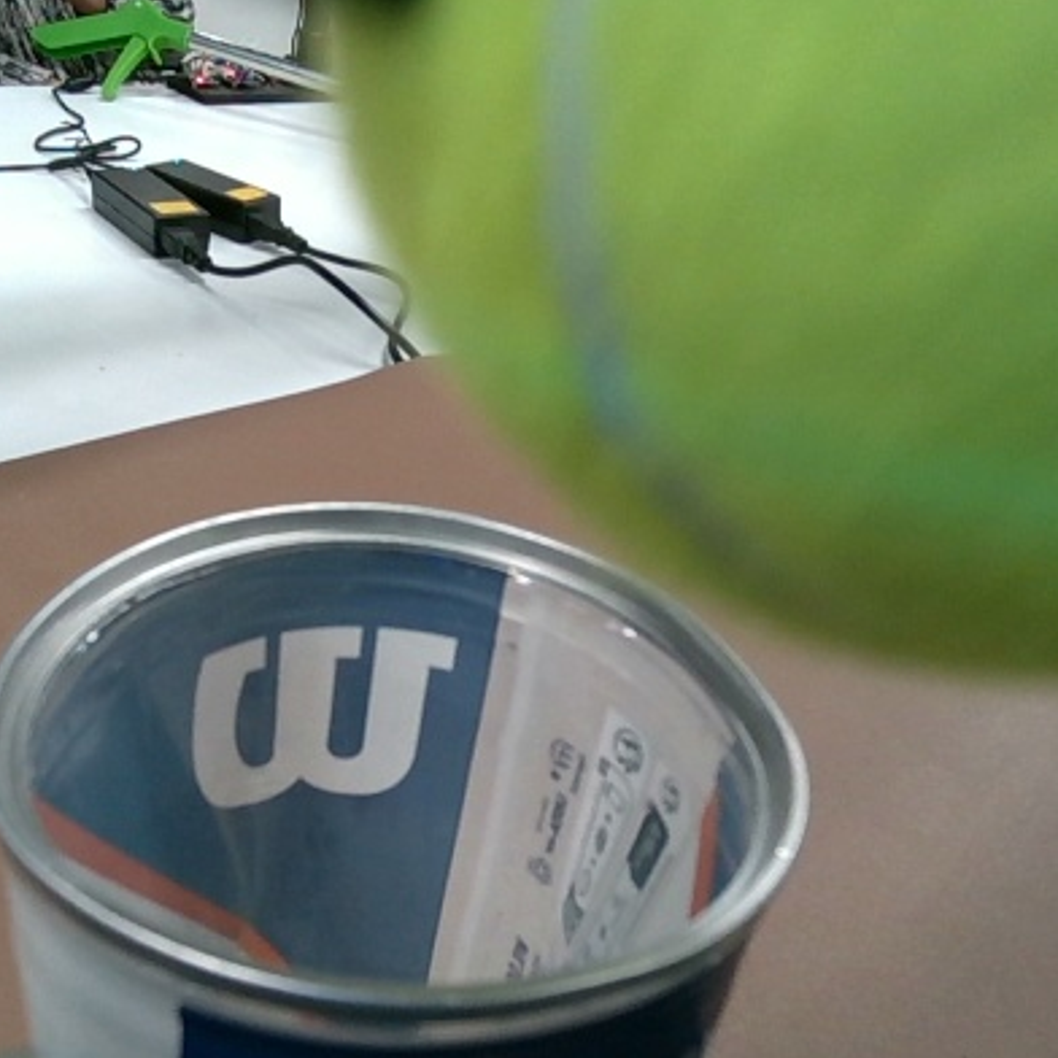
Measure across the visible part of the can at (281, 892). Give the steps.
Real span ≈ 6.3 cm
Opposite edges: (9, 892), (775, 892)
Span in the image = 775 − 9 = 766 px
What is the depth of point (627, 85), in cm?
10.3
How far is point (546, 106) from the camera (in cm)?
10.8
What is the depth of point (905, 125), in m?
0.093
